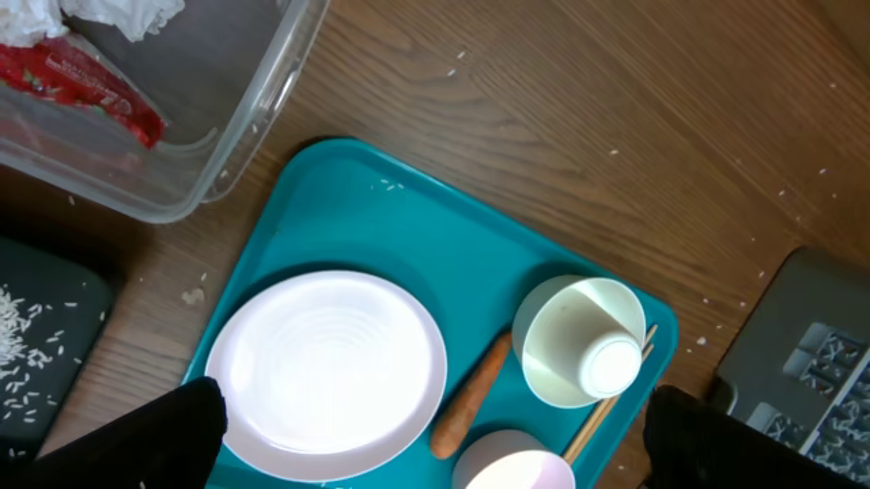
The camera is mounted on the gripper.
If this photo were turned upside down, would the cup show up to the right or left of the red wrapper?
left

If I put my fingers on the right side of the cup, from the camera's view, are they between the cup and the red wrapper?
no

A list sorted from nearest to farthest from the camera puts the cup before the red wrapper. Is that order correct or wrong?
wrong

